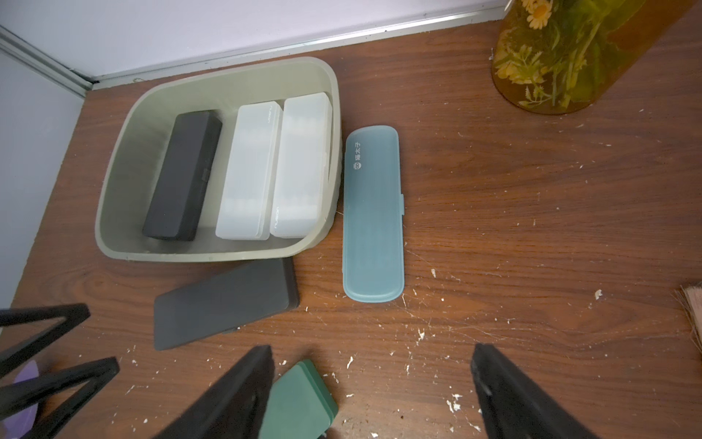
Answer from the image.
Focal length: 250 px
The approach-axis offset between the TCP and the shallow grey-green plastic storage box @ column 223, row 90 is 36.0 cm.
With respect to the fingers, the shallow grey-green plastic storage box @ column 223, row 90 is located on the left.
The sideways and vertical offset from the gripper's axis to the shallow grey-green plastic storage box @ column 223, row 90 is 21.4 cm to the left and 8.6 cm up.
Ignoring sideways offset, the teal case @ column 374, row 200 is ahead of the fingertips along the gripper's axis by 23.1 cm.
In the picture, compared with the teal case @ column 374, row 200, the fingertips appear lower.
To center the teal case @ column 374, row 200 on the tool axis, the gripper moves 1.8 cm to the right and 3.2 cm down.
